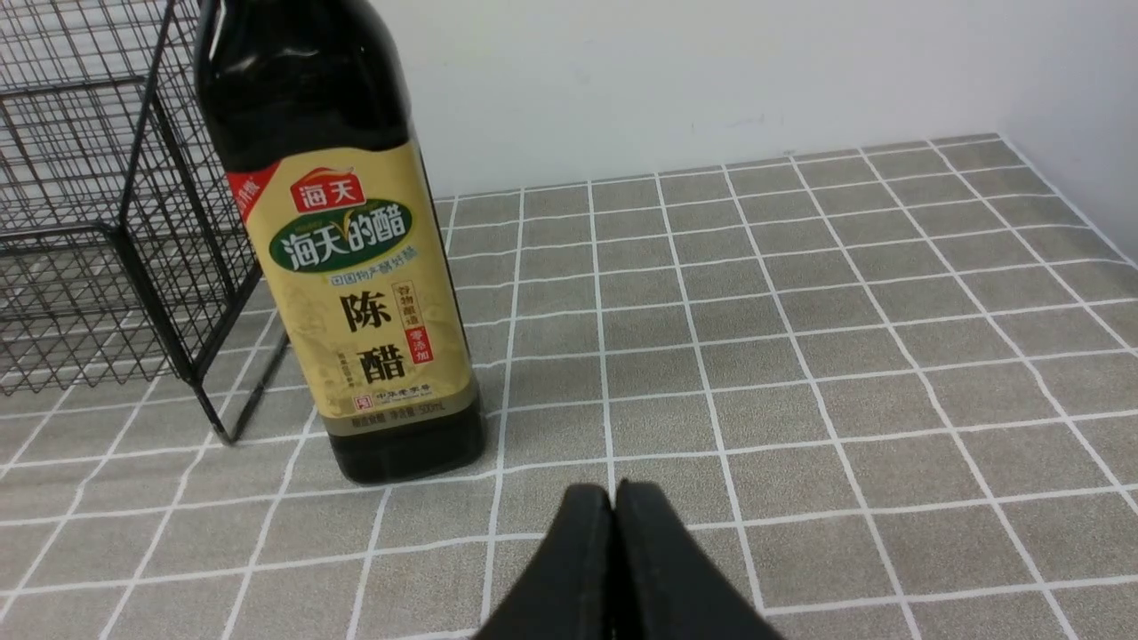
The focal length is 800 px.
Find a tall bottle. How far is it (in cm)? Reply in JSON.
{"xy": [347, 268], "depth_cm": 30.1}
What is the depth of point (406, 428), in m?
0.345
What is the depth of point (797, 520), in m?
0.321
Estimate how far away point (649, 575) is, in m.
0.088
